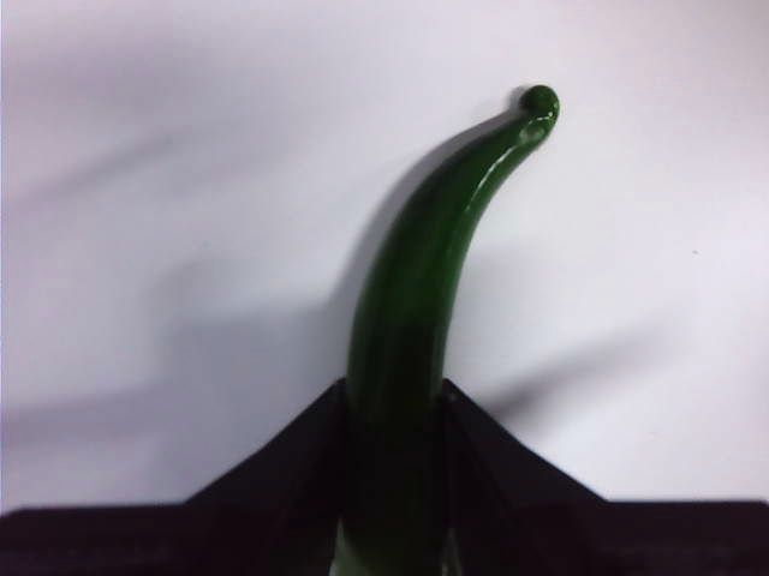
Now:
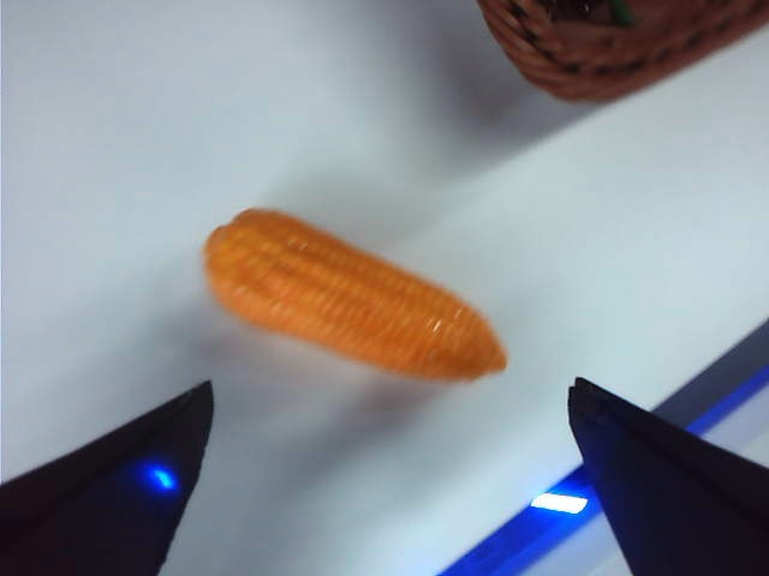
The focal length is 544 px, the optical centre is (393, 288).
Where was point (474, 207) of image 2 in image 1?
out of view
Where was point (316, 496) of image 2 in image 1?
out of view
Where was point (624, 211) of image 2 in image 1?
out of view
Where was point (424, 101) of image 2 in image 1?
out of view
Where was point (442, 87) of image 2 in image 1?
out of view
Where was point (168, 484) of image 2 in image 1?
on the gripper
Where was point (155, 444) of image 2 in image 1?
on the gripper
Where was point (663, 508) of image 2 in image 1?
on the gripper
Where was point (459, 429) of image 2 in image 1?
out of view
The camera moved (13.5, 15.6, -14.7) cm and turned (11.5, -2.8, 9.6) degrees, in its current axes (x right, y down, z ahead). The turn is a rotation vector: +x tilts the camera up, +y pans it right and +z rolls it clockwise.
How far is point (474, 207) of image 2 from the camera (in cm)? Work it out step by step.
In image 1: out of view, so can't triangulate
Estimated depth ≈ 27.7 cm
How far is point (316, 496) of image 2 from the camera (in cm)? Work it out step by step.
In image 1: out of view, so can't triangulate
Estimated depth ≈ 24.1 cm
